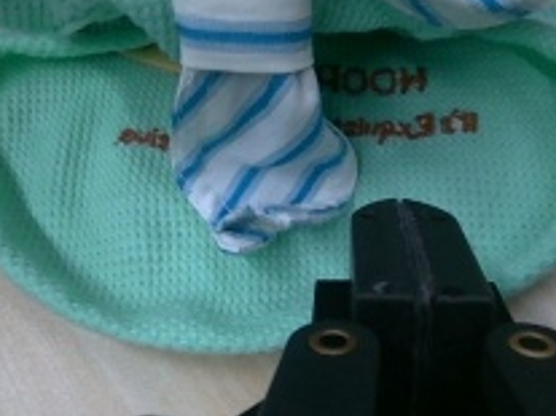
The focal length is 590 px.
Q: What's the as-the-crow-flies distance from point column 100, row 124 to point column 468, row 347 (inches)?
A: Best guess: 5 in.
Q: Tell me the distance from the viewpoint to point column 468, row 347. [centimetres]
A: Roughly 7 cm from the viewpoint.
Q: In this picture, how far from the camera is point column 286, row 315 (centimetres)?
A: Maybe 13 cm.
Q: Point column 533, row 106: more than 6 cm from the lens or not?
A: Yes
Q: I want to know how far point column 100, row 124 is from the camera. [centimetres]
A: The depth is 17 cm.
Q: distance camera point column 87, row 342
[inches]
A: Its depth is about 6 in.
